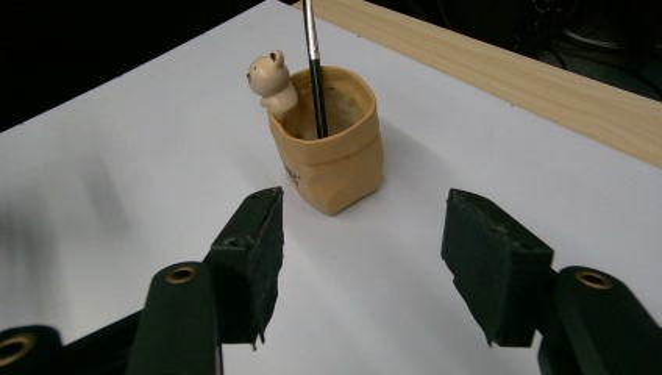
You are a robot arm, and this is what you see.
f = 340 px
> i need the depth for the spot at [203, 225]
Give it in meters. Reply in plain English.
From the viewpoint of this photo, the spot at [203, 225] is 0.269 meters away.
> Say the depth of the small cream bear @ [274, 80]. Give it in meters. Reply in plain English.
The camera is separated from the small cream bear @ [274, 80] by 0.207 meters.
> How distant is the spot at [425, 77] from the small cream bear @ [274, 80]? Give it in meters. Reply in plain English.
The 3D distance between the small cream bear @ [274, 80] and the spot at [425, 77] comes to 0.185 meters.
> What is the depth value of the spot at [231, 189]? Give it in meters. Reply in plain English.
The spot at [231, 189] sits 0.287 meters from the camera.
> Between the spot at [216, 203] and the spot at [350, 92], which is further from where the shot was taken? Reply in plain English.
Between the spot at [350, 92] and the spot at [216, 203], the more distant from the lens is the spot at [216, 203].
